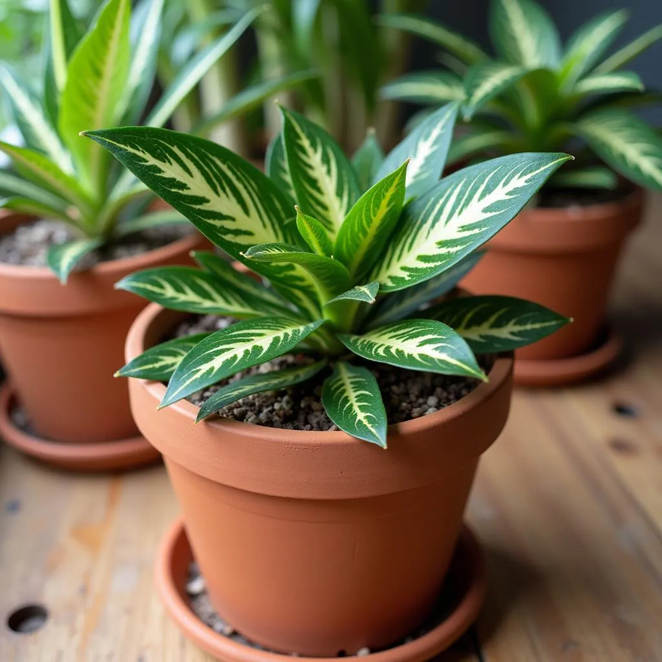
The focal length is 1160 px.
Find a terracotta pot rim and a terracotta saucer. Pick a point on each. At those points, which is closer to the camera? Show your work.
Terracotta pot rim: pixel (313, 436), depth ≈ 43.1 cm
Terracotta saucer: pixel (570, 364), depth ≈ 70.4 cm
Depths: 43.1 < 70.4
Closer to the camera: terracotta pot rim
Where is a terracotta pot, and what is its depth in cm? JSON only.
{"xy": [320, 512], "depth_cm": 44.5}
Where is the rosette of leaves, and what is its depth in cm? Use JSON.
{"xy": [331, 263], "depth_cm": 44.2}
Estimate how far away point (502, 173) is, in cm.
42.3
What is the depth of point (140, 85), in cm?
59.9
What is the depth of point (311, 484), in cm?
43.4
